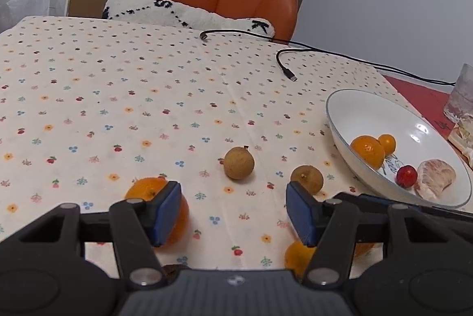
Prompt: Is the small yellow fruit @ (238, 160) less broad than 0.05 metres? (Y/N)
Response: Y

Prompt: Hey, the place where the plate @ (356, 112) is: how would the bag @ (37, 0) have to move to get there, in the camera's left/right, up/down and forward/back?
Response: 1.091 metres to the right, 0.544 metres down, 0.776 metres back

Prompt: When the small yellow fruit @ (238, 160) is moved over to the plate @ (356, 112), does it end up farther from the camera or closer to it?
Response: Farther

